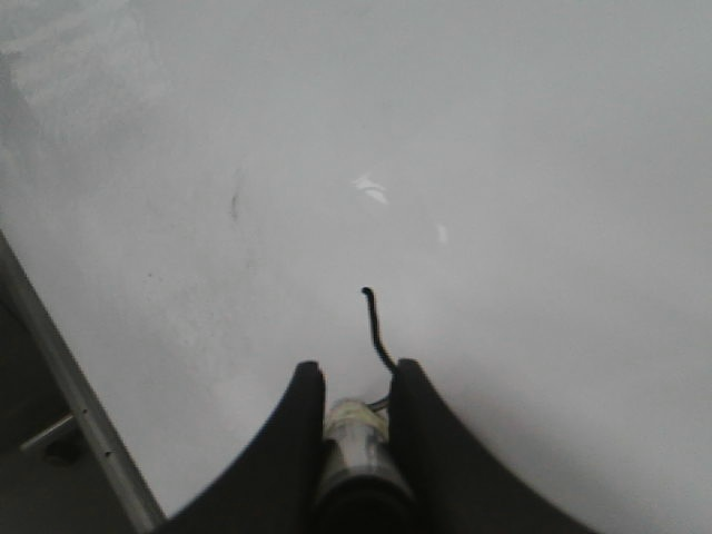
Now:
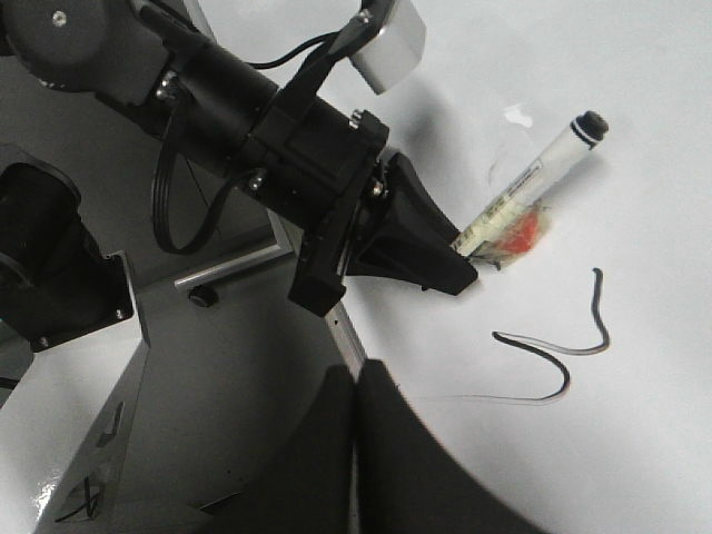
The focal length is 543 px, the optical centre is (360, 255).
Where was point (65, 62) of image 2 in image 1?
moved
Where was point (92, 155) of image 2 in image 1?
out of view
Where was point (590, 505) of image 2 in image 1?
out of view
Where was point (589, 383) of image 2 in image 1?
hidden
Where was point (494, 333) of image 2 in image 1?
hidden
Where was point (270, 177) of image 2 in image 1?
moved
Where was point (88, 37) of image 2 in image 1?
moved
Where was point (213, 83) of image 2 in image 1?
moved
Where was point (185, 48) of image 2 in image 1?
moved
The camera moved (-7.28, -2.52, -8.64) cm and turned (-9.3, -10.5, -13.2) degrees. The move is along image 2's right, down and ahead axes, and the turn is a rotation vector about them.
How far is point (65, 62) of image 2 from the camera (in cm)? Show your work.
In image 1: it moved, so can't triangulate
Depth ~ 23.5 cm
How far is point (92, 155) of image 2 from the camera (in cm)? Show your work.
In image 1: out of view, so can't triangulate
Depth ~ 136.7 cm
